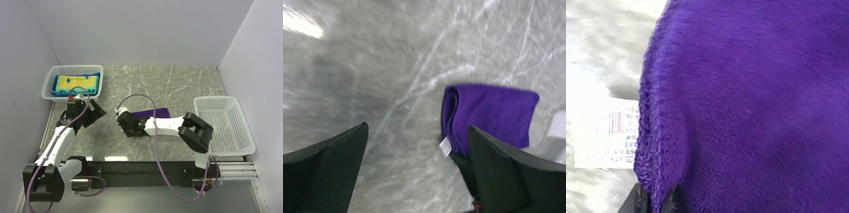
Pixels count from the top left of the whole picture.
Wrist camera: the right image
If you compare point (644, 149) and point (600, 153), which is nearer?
point (644, 149)

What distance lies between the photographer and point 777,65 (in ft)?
0.474

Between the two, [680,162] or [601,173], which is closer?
[680,162]

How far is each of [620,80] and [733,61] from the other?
0.043 meters

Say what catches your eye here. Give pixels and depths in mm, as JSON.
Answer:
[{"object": "white label", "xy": [604, 133], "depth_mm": 157}]

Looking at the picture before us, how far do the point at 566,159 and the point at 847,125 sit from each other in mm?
106

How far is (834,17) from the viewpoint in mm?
143

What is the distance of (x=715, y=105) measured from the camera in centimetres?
14.4

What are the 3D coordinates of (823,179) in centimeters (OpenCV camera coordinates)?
(4.2, 2.7, 15.1)

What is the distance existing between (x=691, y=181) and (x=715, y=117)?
0.024 metres

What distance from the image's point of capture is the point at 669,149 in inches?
5.30

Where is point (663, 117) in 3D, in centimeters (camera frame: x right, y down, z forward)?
(-1.5, 0.4, 13.6)

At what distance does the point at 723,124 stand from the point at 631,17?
0.168ft

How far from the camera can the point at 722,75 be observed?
143mm

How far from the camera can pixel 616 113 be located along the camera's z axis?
15.6cm

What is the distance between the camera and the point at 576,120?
0.509ft

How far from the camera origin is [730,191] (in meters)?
0.148
